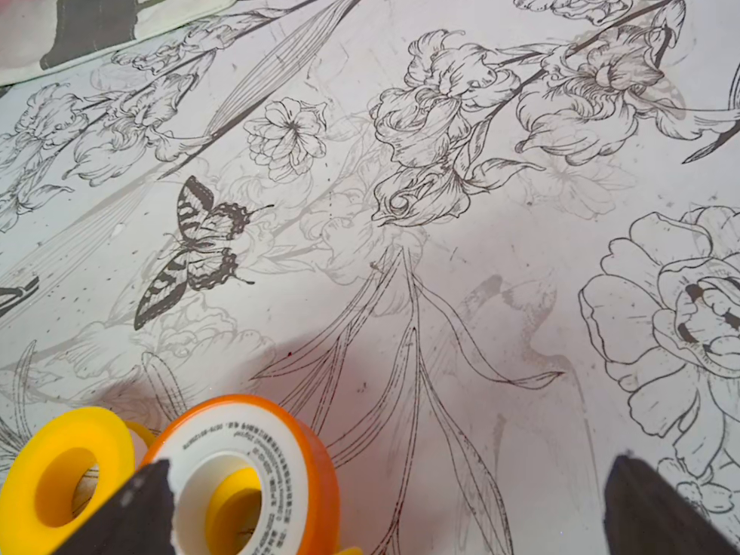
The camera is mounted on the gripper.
<question>distance camera the spot at 391,454
1. 224 mm
2. 369 mm
3. 83 mm
4. 136 mm</question>
<answer>1.</answer>
<question>How much distance separates the camera from the spot at 738,338?
1. 1229 mm
2. 209 mm
3. 377 mm
4. 681 mm</question>
<answer>2.</answer>
<question>distance camera the spot at 297,81
1. 332 mm
2. 231 mm</question>
<answer>1.</answer>
<question>In the actual world, the spot at 545,541 is how far from the spot at 371,471?
1. 114 mm
2. 70 mm</question>
<answer>2.</answer>
<question>Given the spot at 7,47 and the spot at 366,312, return the one closer to the camera.
1. the spot at 366,312
2. the spot at 7,47</question>
<answer>1.</answer>
